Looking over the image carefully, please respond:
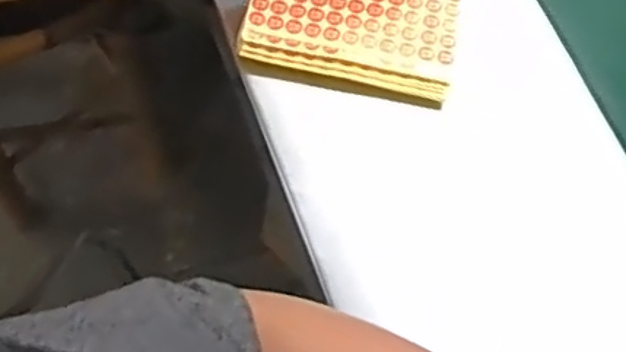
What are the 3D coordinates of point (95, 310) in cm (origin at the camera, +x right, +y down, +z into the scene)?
(-8.5, 5.3, 31.3)

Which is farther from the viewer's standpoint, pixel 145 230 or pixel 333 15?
pixel 145 230

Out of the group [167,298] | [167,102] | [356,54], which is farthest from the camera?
[167,102]

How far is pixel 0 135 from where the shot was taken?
43.49 inches

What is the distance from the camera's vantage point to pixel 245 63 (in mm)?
610

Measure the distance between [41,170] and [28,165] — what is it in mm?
26

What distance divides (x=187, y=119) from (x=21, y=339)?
1115 mm

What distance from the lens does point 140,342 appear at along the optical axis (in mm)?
321

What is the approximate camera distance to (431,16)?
24.72 inches

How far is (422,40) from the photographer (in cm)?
62.0

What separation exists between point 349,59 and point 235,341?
27.2 cm

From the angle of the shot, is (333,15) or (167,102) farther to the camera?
(167,102)

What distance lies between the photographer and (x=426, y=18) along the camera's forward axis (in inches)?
24.68

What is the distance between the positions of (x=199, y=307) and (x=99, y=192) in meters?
1.006

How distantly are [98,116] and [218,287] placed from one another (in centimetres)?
78.6

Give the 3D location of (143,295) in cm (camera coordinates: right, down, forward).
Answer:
(-7.7, 5.4, 36.4)

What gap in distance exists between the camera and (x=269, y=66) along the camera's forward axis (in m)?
0.615

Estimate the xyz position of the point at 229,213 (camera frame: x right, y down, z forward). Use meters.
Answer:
(-0.142, 0.064, 1.375)

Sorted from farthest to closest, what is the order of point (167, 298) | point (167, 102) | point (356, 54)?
point (167, 102)
point (356, 54)
point (167, 298)

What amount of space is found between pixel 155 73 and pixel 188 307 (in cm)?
98.0

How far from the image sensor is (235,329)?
1.341 ft

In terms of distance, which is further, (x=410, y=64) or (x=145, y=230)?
(x=145, y=230)

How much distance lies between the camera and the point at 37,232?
1.344m
